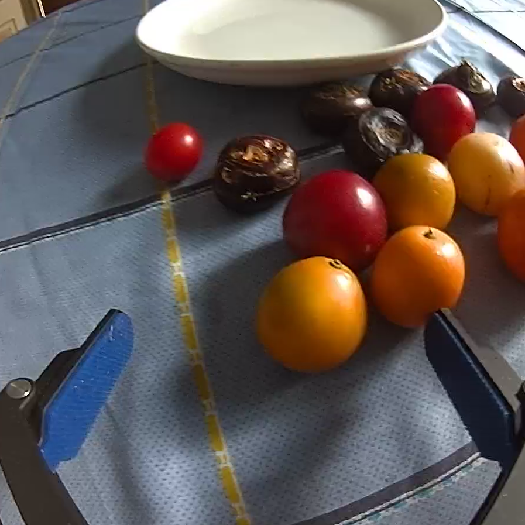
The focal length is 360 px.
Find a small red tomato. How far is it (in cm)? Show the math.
Position in the image: (172, 151)
Edges: (150, 174), (195, 129)
Span in pixels = sqrt((195 - 150)**2 + (174 - 129)**2) = 64 px
True span ~ 3.3 cm
Distance from the camera = focal length * true span / span in pixels = 360 * 3.3 / 64 = 18.6 cm
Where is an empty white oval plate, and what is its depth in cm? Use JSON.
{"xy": [291, 25], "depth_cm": 29.1}
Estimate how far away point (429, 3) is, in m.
0.25
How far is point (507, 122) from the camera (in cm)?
20.4
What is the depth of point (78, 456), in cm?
10.2
